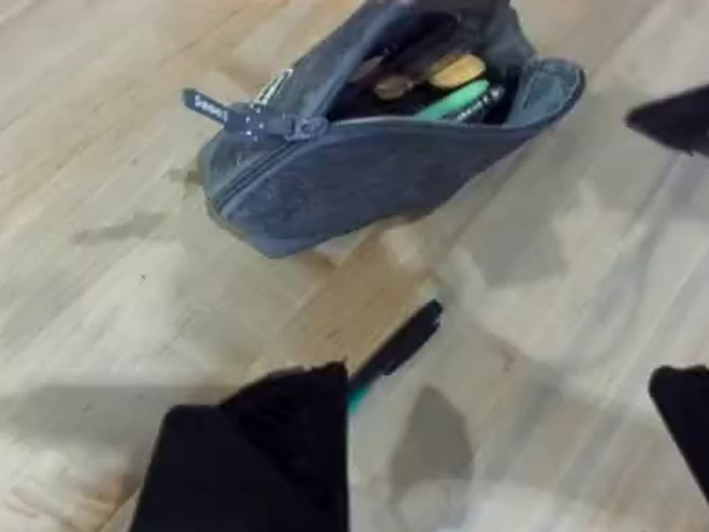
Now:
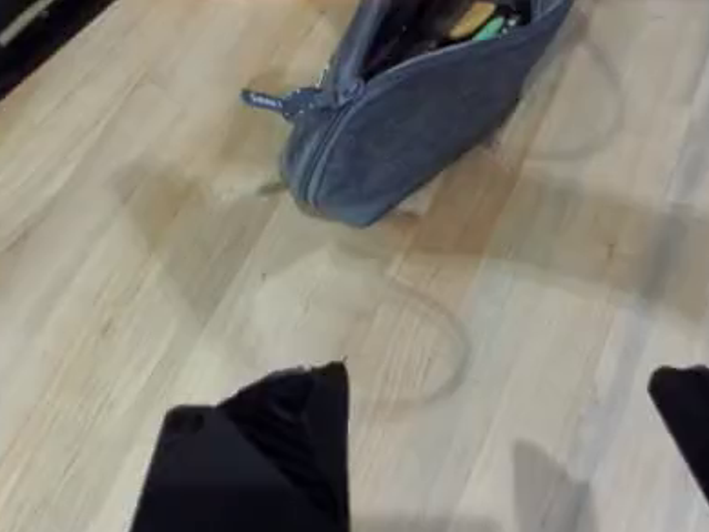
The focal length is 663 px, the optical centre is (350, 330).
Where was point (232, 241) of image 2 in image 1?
[119, 223]
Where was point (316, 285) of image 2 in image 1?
[201, 306]
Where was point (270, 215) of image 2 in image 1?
[172, 208]
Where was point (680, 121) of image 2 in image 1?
[611, 251]
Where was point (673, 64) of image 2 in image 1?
[624, 190]
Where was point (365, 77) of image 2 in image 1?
[329, 119]
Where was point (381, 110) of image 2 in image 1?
[336, 156]
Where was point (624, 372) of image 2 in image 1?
[480, 492]
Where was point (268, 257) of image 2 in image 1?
[156, 257]
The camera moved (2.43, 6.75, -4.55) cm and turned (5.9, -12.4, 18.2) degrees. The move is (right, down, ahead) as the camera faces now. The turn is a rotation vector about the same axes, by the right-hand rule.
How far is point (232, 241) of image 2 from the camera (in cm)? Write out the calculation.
Same point in image 1: (119, 223)
Lens distortion: small
With the camera's turn undone = (119, 223) rotated by (-5.9, 12.4, -18.2) degrees = (260, 346)
Disparity in y = 346 − 241 = 105 px
Pixels from centre = 346 − 330 = 16 px
Depth = (focal length × move down − pixels from centre × move ahead) / disparity = (663 × 6.75 − 16 × (-4.55)) / 105 = (4475.25 − (-72.8)) / 105 = 4548.05 / 105 = 43.3 cm
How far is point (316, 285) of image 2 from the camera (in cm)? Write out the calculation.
Same point in image 1: (201, 306)
Lens distortion: small
With the camera's turn undone = (201, 306) rotated by (-5.9, 12.4, -18.2) degrees = (355, 398)
Disparity in y = 398 − 285 = 113 px
Pixels from centre = 398 − 330 = 68 px
Depth = (focal length × move down − pixels from centre × move ahead) / disparity = (663 × 6.75 − 68 × (-4.55)) / 113 = (4475.25 − (-309.4)) / 113 = 4784.65 / 113 = 42.3 cm
